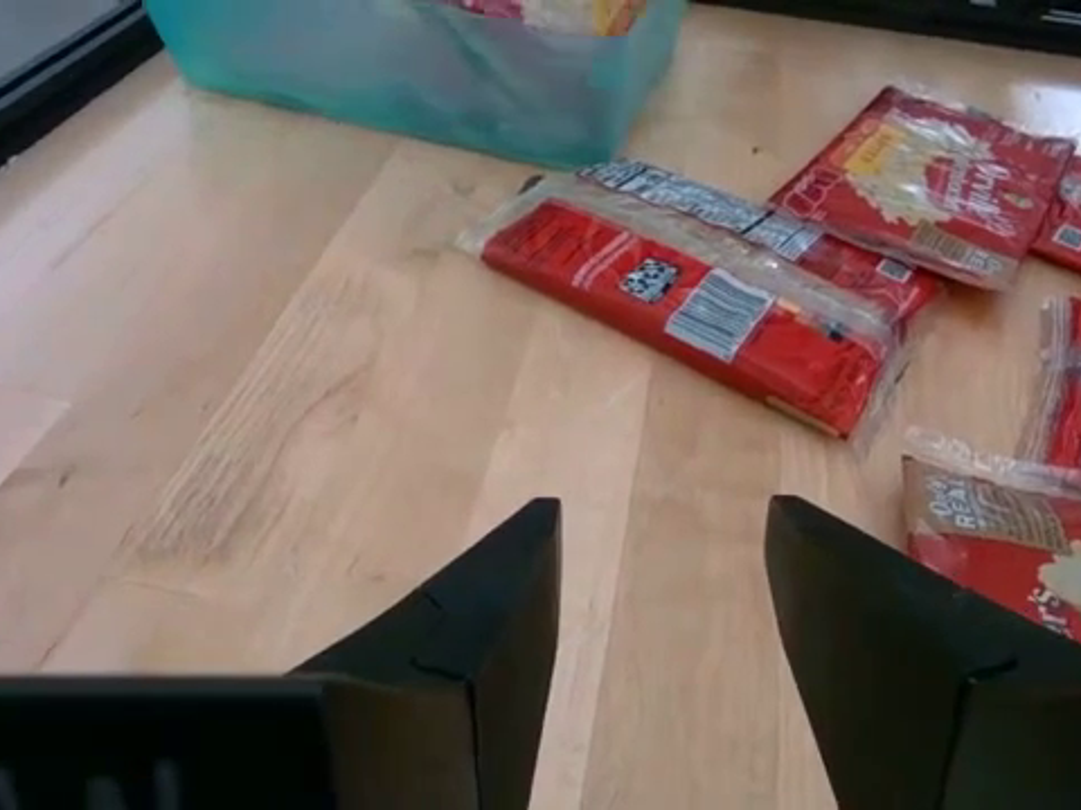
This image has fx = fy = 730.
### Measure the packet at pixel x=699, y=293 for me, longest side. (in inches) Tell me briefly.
Roughly 6.9 inches.

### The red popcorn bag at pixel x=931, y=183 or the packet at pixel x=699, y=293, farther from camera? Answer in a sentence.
The farther one is the red popcorn bag.

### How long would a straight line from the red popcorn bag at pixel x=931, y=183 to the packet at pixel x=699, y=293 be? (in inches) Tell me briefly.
Best guess: 5.9 inches.

